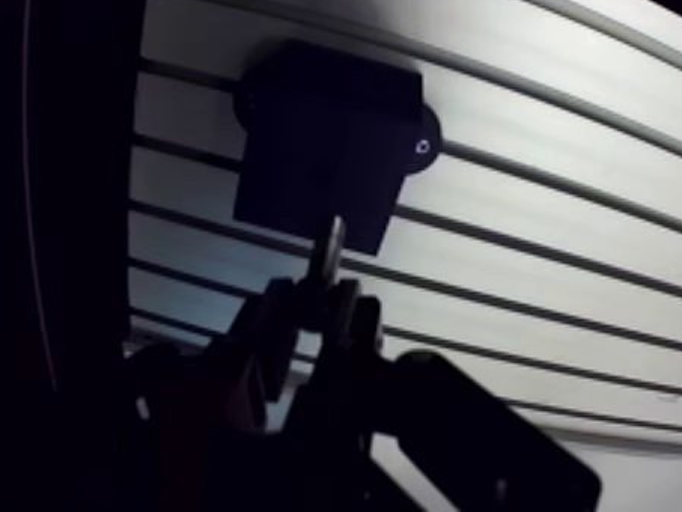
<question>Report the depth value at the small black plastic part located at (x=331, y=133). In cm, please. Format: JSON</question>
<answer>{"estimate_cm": 24.8}</answer>
